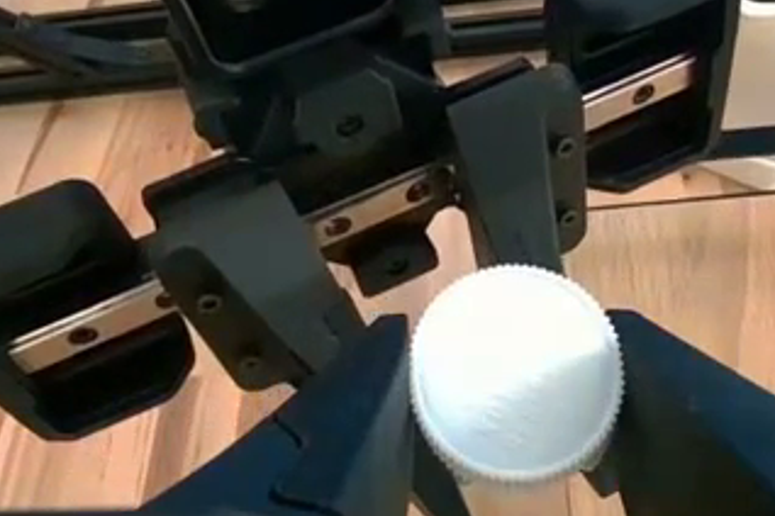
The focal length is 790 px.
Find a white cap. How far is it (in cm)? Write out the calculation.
Position in the image: (513, 359)
Opposite edges: (516, 266), (516, 483)
Size in pixels = 483 - 266 = 217 px
True size ≈ 2.6 cm
Depth = focal length * true size / size in pixels = 790 * 2.6 / 217 = 9.5 cm
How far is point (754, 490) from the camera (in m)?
0.063
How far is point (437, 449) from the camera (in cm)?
9.2
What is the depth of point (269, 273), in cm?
15.3
